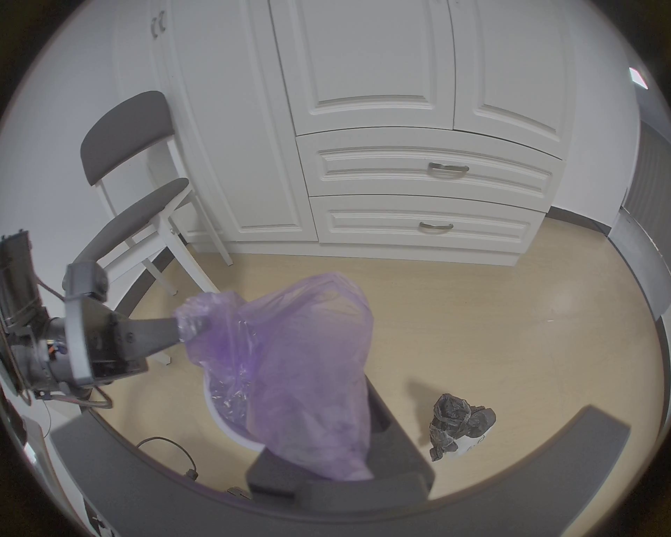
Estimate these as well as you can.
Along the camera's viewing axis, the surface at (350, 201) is 528 mm out.
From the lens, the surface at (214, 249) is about 851 mm away.
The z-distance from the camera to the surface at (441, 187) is 432 mm.
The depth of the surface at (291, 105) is 352 mm.
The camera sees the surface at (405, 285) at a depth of 579 mm.
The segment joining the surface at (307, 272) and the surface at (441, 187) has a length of 530 mm.
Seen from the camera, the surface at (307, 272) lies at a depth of 687 mm.
